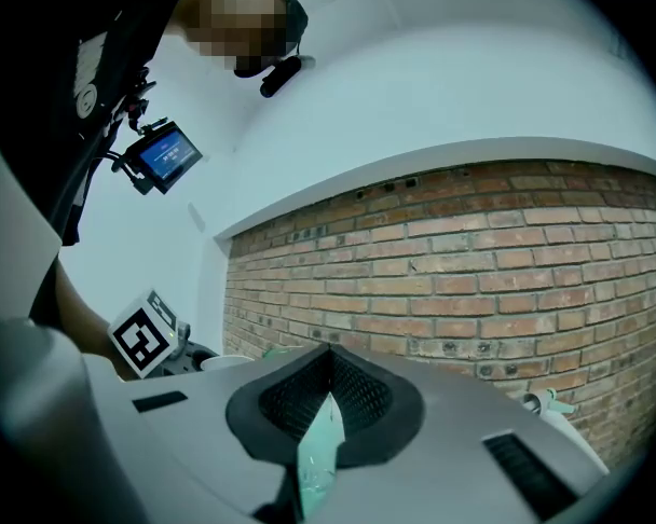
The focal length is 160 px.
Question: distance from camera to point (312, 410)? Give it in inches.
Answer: 3.1 in

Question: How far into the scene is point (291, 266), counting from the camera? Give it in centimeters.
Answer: 73.7 cm

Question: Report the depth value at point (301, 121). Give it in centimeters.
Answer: 75.2 cm

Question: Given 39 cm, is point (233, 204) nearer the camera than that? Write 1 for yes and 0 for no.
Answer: 0

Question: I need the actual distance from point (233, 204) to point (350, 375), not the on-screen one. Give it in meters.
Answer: 1.186 m

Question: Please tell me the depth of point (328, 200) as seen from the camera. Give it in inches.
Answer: 27.4 in

